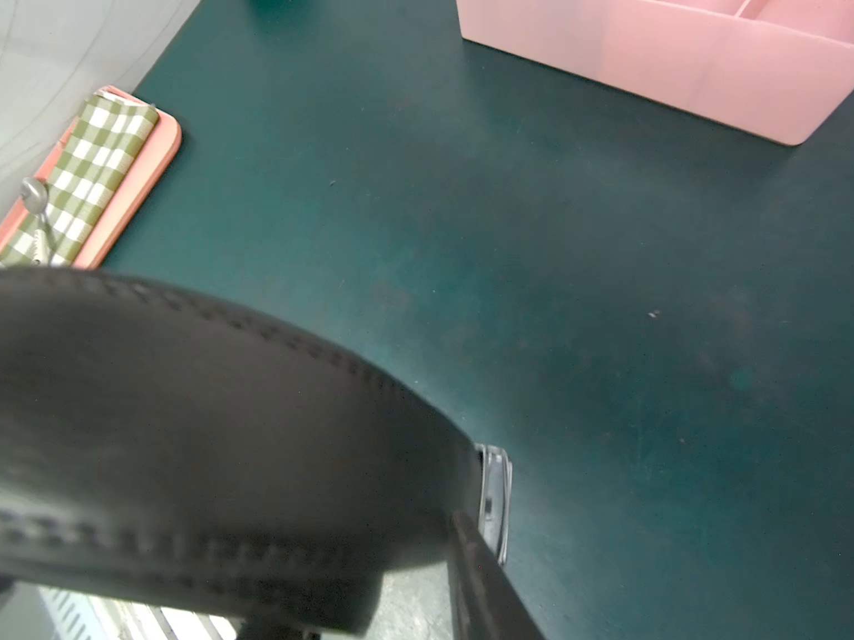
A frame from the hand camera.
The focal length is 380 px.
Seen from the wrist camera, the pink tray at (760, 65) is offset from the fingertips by 25.3 cm to the right.
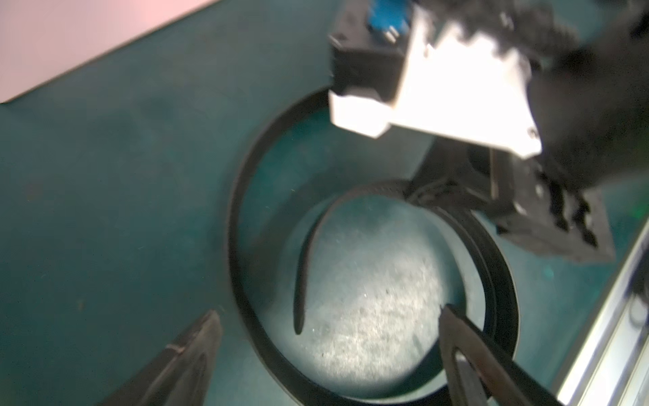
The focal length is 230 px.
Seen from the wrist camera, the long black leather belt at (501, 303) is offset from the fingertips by 15.0 cm to the right.
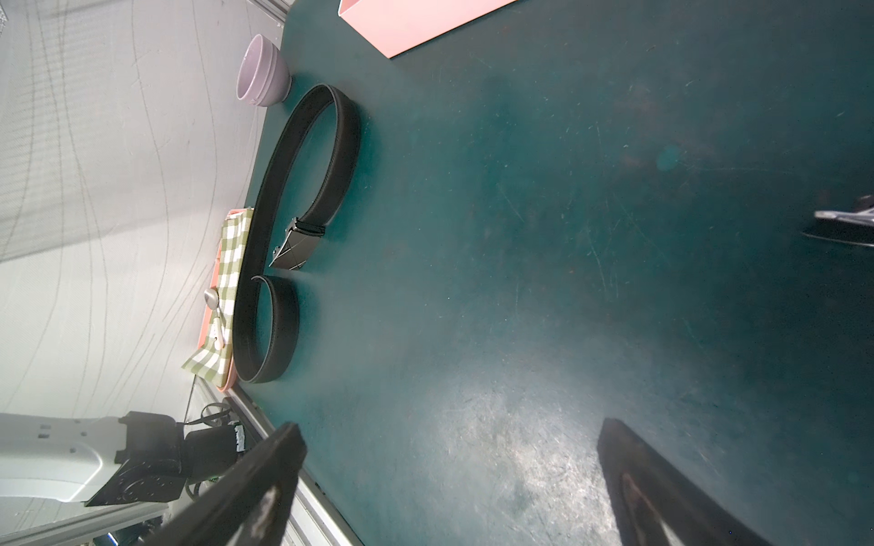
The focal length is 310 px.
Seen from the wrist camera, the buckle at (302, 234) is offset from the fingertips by 19.2 cm to the left.
